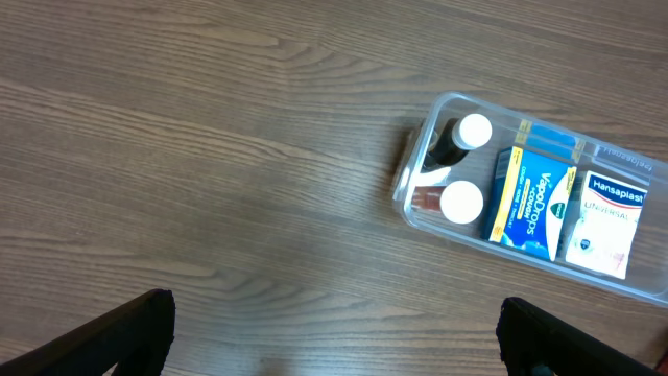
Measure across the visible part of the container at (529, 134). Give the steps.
Physical span ≈ 14.5 cm
Edge pixels: (524, 263), (567, 130)
Span in pixels = √((567 - 524)² + (263 - 130)²) = 140 px
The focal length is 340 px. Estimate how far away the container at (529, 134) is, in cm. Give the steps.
Distance from the camera = focal length × physical span / span in pixels = 340 × 14.5 / 140 = 35.2 cm
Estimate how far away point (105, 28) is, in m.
0.392
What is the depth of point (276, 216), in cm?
39.9
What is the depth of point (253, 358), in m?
0.394
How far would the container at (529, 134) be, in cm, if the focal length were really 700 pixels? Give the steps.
Distance from the camera = focal length × physical span / span in pixels = 700 × 14.5 / 140 = 72.5 cm
